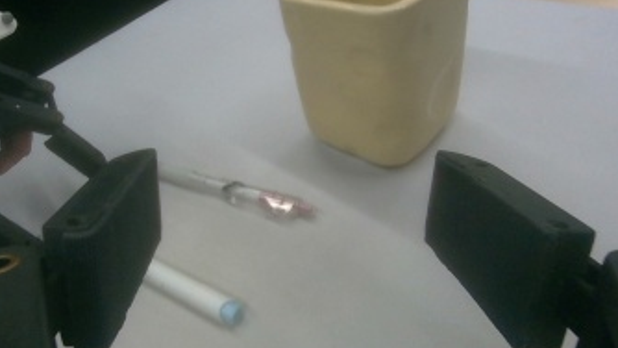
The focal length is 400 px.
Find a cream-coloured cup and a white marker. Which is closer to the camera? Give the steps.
Cream-coloured cup: pixel (391, 78), depth ≈ 20.5 cm
White marker: pixel (165, 280), depth ≈ 23.8 cm
Depths: 20.5 < 23.8
Closer to the camera: cream-coloured cup
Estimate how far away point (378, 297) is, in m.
0.202
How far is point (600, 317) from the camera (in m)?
0.061
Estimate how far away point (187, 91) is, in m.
0.388
